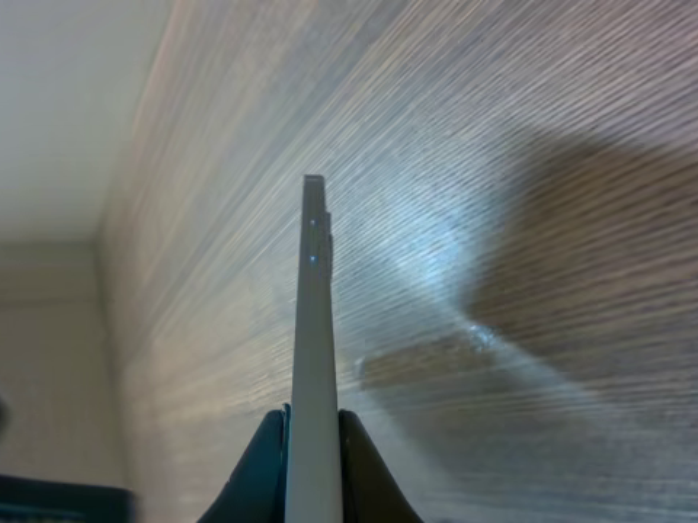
Q1. What's the depth of the spot at pixel (32, 464) in this frame?
A1. It's 71.0 cm away.

Q2. Depth reading at the spot at pixel (90, 175)?
A2. Around 66.4 cm.

Q3. What's the camera depth reading for the spot at pixel (455, 263)?
A3. 20.1 cm or so.

Q4. What is the depth value of the spot at pixel (293, 50)?
A4. Looks like 28.6 cm.

Q5. Need the closer of the spot at pixel (345, 374) and the spot at pixel (431, 119) to the camera.
A5. The spot at pixel (431, 119) is closer.

Q6. Camera-to-spot at pixel (80, 34) range?
A6. About 43.4 cm from the camera.

